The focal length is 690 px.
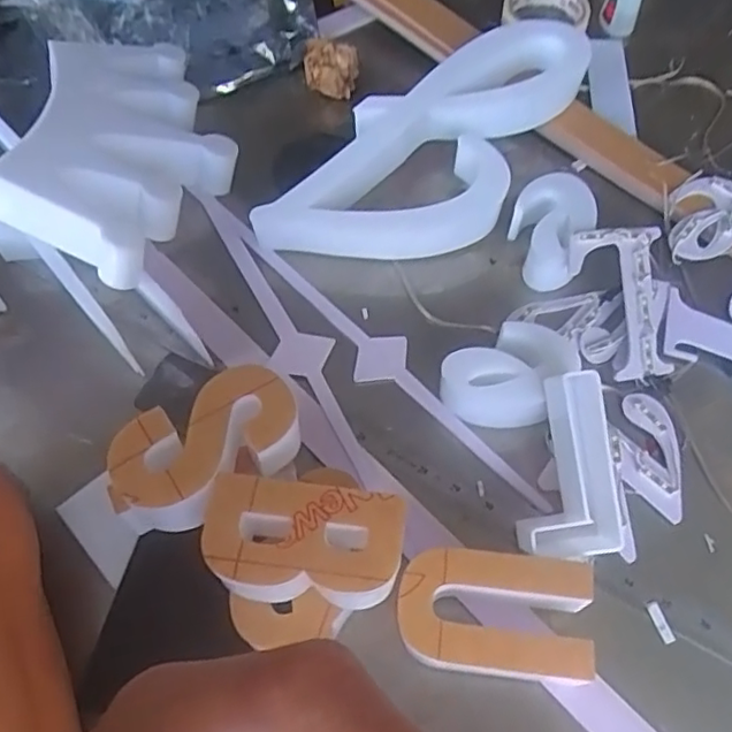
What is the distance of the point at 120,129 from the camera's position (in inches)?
22.22

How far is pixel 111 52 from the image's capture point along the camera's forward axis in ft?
2.071

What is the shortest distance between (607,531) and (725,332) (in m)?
0.200

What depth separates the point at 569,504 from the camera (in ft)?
1.518

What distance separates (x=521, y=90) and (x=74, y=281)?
40.5 centimetres

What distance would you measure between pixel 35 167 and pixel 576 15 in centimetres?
55.9

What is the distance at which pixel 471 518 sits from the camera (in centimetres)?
46.4

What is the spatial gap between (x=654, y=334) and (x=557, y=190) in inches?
5.59

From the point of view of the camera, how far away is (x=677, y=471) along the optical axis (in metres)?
0.475

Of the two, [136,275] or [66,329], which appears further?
[66,329]

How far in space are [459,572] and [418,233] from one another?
285 mm

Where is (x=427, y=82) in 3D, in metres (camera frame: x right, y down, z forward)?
(0.054, -0.247, 0.595)

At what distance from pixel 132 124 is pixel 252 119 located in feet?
0.566

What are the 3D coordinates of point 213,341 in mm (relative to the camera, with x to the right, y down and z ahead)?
(-121, -20, 550)

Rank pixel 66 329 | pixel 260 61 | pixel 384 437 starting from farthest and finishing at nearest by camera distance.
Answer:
1. pixel 260 61
2. pixel 66 329
3. pixel 384 437

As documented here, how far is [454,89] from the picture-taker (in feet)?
1.965

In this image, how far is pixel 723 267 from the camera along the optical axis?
558 mm

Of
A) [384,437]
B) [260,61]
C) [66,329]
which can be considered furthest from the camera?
[260,61]

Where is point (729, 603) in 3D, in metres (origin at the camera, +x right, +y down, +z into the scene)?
(0.232, 0.152, 0.434)

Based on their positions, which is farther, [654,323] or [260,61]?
[260,61]

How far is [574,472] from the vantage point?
45.5 centimetres

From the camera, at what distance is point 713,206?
0.574 meters

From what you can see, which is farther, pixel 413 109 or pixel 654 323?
pixel 413 109
